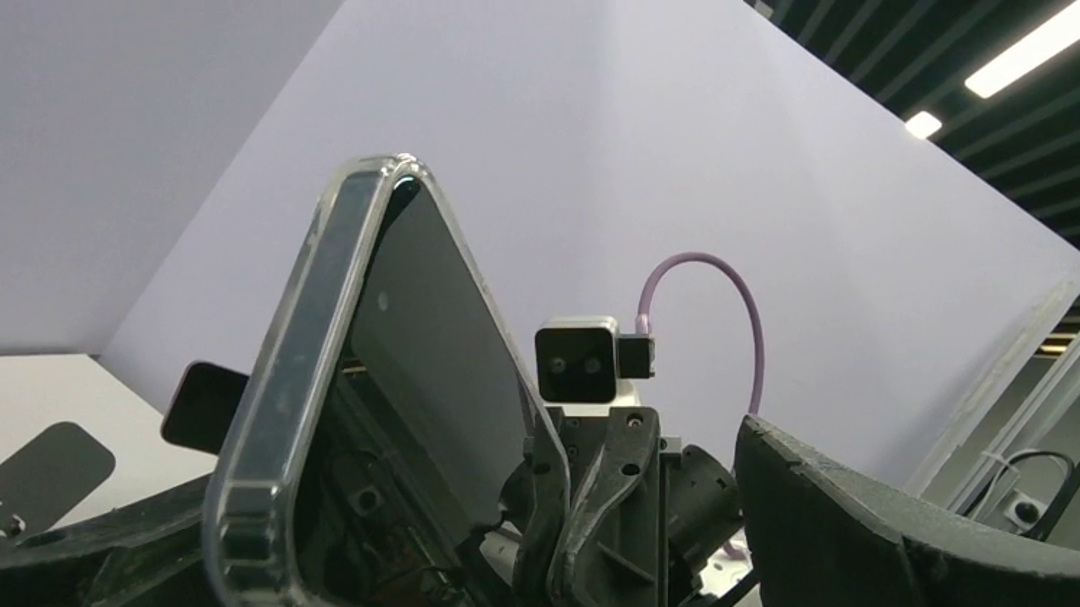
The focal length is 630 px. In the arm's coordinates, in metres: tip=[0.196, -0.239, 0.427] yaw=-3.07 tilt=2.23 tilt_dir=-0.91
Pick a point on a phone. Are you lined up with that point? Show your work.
Phone: pixel (391, 412)
Going straight down, the gripper lands at: (507, 485)
Offset right in the picture ≈ -0.024 m
Offset up in the picture ≈ -0.052 m, after correcting for the viewing angle (in raw pixels, the point is above the landing spot)
Picture right, in the arm's axes = (cos(yaw), sin(yaw)) = (cos(-3.07), sin(-3.07)) = (-0.997, -0.072)
Picture up, in the arm's axes = (-sin(yaw), cos(yaw)) = (0.072, -0.997)
Move = offset right × picture right + offset up × picture up = -0.024 × (-0.997, -0.072) + (-0.052) × (0.072, -0.997) = (0.020, 0.054) m
Target = tip + move = (0.196, -0.239) + (0.020, 0.054) = (0.216, -0.185) m
Length of the move = √(0.020² + 0.054²) = 0.058 m
Lined up (within 0.02 m)? 0.058 ≥ 0.02, so no
